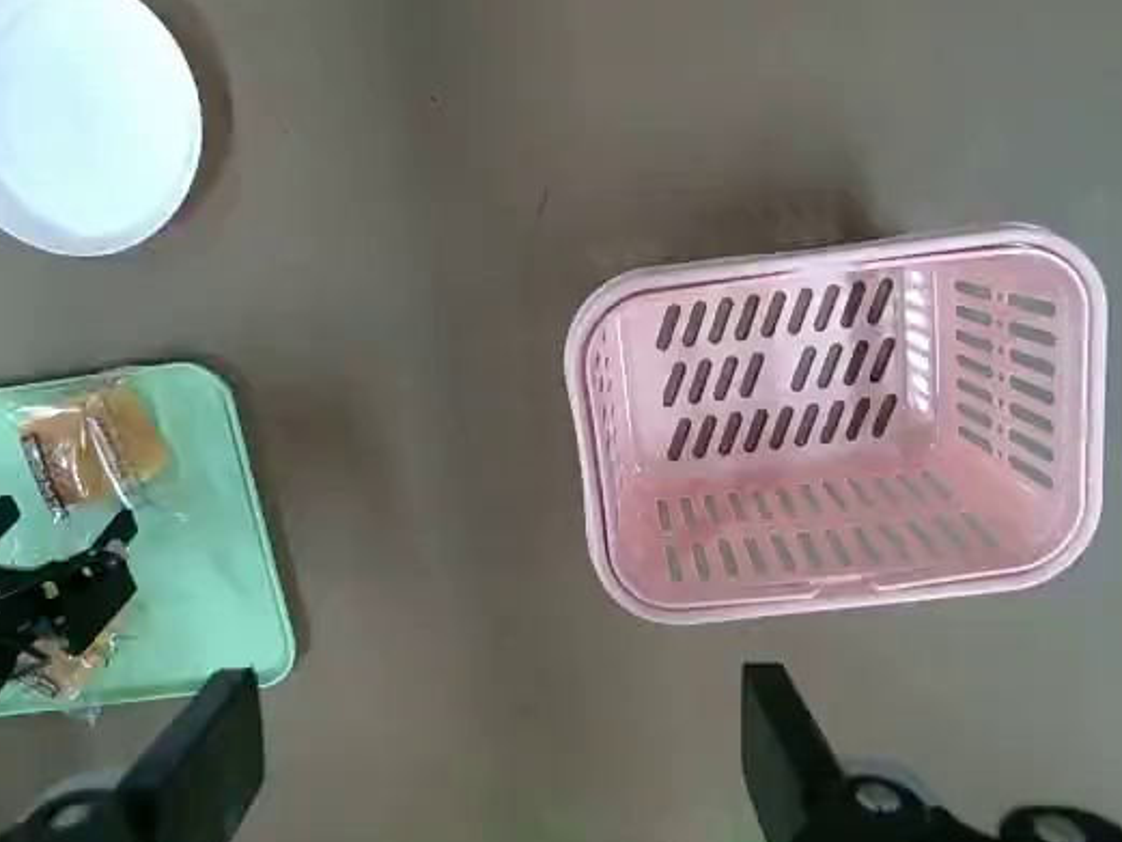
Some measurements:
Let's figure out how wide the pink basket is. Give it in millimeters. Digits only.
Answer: 196
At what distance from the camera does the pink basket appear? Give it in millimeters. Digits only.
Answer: 591
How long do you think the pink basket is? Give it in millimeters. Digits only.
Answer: 275
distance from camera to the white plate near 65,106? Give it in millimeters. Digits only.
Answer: 560
